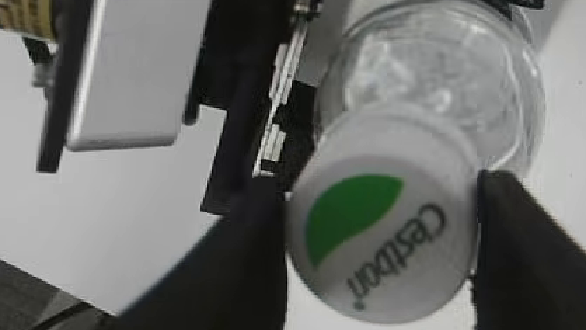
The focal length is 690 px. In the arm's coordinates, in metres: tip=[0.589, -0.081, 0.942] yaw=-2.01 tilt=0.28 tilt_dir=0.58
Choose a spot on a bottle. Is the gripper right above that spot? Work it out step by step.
Bottle: pixel (407, 177)
Spot straight below the gripper: (383, 230)
Offset right in the image ≈ 0.006 m
Offset up in the image ≈ 0.015 m
Image right, in the arm's axes = (cos(yaw), sin(yaw)) = (cos(-2.01), sin(-2.01)) = (-0.425, -0.905)
Image up, in the arm's axes = (-sin(yaw), cos(yaw)) = (0.905, -0.425)
Move = offset right × image right + offset up × image up = 0.006 × (-0.425, -0.905) + 0.015 × (0.905, -0.425) = (0.011, -0.012) m
New position = tip + move = (0.589, -0.081) + (0.011, -0.012) = (0.600, -0.093) m
Distance to move = √(0.011² + (-0.012)²) = 0.016 m
Lined up (within 0.02 m)? 0.016 < 0.02, so yes
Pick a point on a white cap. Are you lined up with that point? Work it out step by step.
White cap: pixel (382, 222)
Spot straight below the gripper: (383, 230)
Offset right in the image ≈ 0.003 m
Offset up in the image ≈ 0.008 m
Image right, in the arm's axes = (cos(yaw), sin(yaw)) = (cos(-2.01), sin(-2.01)) = (-0.425, -0.905)
Image up, in the arm's axes = (-sin(yaw), cos(yaw)) = (0.905, -0.425)
Move = offset right × image right + offset up × image up = 0.003 × (-0.425, -0.905) + 0.008 × (0.905, -0.425) = (0.006, -0.006) m
New position = tip + move = (0.589, -0.081) + (0.006, -0.006) = (0.595, -0.087) m
Distance to move = √(0.006² + (-0.006)²) = 0.008 m
Lined up (within 0.02 m)? 0.008 < 0.02, so yes
